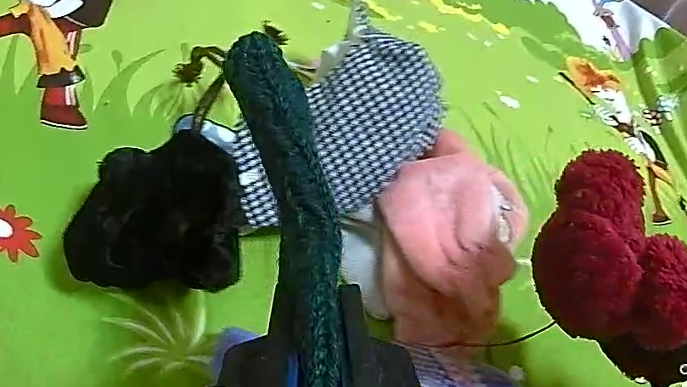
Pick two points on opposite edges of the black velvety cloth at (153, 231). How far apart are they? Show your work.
True size ≈ 5.7 cm
Opposite edges: (152, 282), (155, 149)
Size in the image = sqrt((155 - 152)^2 + (282 - 149)^2) = 133 px
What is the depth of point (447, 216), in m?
0.265
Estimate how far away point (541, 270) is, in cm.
16.2
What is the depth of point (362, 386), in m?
0.083
